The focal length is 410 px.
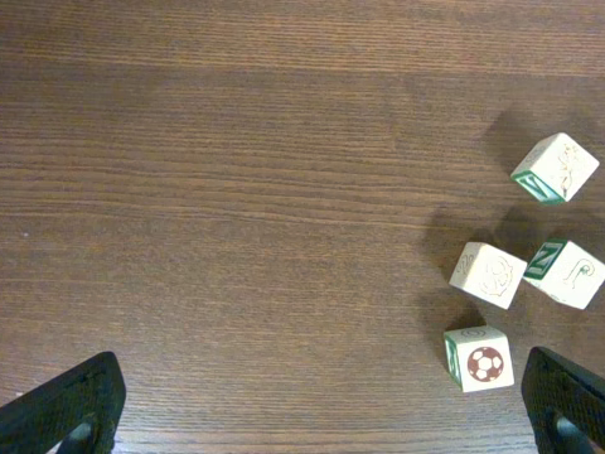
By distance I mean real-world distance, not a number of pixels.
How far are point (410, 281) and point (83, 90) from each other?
10.23 inches

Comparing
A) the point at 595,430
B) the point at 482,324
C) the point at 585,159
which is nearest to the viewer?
the point at 595,430

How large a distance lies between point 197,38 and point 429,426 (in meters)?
0.31

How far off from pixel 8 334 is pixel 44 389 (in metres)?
0.27

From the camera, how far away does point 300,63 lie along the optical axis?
0.28 meters

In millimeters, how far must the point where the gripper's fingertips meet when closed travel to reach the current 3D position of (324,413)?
197

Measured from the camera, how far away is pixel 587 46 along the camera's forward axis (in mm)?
265

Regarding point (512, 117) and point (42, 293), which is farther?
point (42, 293)

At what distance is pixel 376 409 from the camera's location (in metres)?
0.27

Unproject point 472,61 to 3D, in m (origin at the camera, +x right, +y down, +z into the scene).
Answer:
(0.115, -0.113, 0.271)

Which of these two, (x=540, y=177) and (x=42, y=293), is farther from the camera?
(x=42, y=293)

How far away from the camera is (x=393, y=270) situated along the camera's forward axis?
0.27m

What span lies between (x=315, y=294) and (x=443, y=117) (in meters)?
0.15

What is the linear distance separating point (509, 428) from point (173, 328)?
23.4 centimetres

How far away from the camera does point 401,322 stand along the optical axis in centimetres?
26.8

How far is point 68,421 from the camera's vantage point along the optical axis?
3.07 inches

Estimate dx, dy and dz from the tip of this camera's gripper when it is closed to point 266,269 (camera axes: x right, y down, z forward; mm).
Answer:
(-28, -6, 182)

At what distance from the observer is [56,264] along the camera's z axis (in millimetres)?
288

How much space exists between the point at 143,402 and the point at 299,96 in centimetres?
23.2

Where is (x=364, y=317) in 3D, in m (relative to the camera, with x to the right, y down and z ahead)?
(0.042, 0.060, 0.271)

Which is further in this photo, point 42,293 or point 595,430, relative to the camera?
point 42,293

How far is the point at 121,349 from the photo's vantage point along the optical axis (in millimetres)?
282

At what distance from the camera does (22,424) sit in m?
0.07

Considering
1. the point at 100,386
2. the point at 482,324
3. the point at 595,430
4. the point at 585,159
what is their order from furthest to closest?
1. the point at 482,324
2. the point at 585,159
3. the point at 100,386
4. the point at 595,430

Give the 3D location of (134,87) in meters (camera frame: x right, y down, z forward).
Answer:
(-0.115, -0.096, 0.288)

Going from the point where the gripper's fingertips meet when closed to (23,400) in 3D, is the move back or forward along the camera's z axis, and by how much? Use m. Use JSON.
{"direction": "back", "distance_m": 0.023}

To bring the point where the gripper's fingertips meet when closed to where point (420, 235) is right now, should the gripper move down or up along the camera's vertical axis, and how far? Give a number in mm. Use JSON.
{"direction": "up", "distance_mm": 29}
